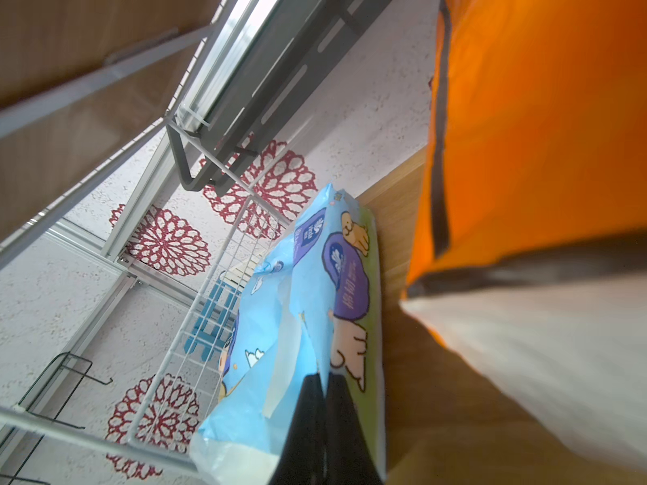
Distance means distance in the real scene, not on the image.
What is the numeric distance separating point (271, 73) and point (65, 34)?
0.223 m

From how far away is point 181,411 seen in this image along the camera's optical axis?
61.1 centimetres

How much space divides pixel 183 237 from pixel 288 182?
27.5 cm

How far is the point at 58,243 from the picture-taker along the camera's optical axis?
0.566m

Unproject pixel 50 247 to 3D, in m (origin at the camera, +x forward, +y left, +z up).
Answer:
(0.555, 0.558, -0.010)

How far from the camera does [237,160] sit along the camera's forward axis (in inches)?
11.90

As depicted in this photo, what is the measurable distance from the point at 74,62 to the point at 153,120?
0.447ft

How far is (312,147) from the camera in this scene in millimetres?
410

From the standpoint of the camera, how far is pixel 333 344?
0.099 meters

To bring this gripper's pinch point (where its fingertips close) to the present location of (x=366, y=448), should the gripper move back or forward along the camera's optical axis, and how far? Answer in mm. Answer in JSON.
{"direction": "back", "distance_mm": 32}

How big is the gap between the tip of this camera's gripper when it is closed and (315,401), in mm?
17

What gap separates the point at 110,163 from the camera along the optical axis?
0.596ft

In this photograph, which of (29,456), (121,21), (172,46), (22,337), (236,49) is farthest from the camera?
(22,337)

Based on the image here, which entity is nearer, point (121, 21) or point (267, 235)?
point (121, 21)

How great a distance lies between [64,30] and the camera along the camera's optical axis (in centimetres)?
7.4

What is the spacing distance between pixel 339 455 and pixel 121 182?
577mm

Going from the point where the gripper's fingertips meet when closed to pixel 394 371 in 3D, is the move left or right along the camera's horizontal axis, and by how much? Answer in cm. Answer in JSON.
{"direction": "right", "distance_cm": 3.3}

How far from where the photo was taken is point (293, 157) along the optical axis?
1.395 ft

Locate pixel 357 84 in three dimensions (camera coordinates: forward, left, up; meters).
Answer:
(0.348, -0.045, 0.191)

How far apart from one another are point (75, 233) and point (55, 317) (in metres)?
0.158

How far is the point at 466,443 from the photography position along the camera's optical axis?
0.307ft

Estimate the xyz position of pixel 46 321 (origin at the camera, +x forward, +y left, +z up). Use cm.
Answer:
(51.1, 52.0, -13.8)

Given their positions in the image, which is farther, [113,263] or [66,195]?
[113,263]

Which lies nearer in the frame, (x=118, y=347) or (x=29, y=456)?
(x=29, y=456)

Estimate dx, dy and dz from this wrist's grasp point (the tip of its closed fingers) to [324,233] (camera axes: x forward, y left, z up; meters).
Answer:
(0.036, 0.000, 0.053)

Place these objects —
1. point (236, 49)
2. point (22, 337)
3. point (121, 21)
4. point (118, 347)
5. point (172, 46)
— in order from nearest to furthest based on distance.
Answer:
point (121, 21) → point (172, 46) → point (236, 49) → point (22, 337) → point (118, 347)

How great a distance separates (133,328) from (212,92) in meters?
0.524
